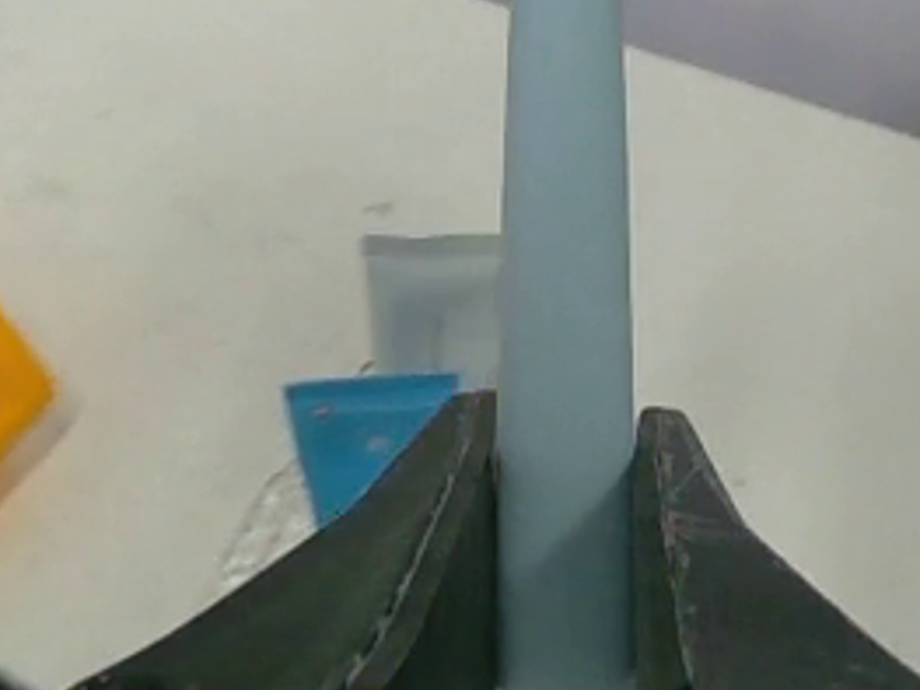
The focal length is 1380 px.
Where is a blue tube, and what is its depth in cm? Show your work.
Pixel: (568, 316)
Edge pixels: (505, 157), (624, 157)
Span in pixels = 624 - 505 = 119 px
Physical span ≈ 1.0 cm
Distance from the camera = focal length × physical span / span in pixels = 1380 × 1.0 / 119 = 11.6 cm
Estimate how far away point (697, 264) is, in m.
0.66
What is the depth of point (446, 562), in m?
0.10
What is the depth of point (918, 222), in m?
0.71
